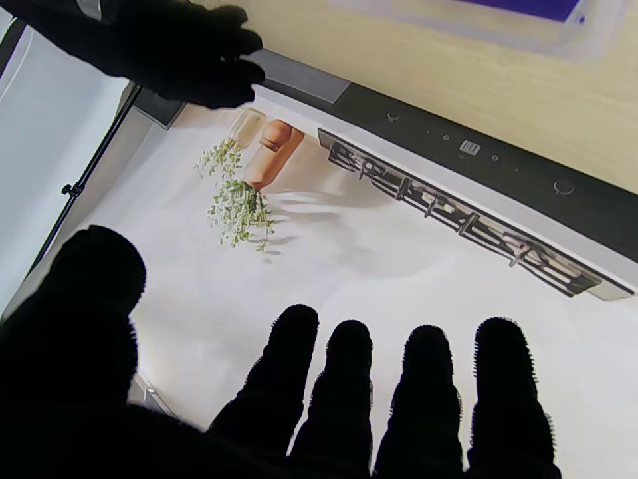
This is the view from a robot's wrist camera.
**Question:** Figure out the depth difference between the surface at <365, 217> and the closer surface at <529, 268>
In centimeters, please. Round it. Spell it out.
**Answer:** thirteen centimetres

**Question:** Figure out the depth difference between the surface at <125, 195> and the closer surface at <346, 261>
In centimeters, please. Round it. Spell it out.
**Answer:** thirty-five centimetres

**Question:** Figure out the depth difference between the surface at <221, 339> and the closer surface at <442, 173>
In centimeters, please. Round it. Spell it out.
**Answer:** ten centimetres

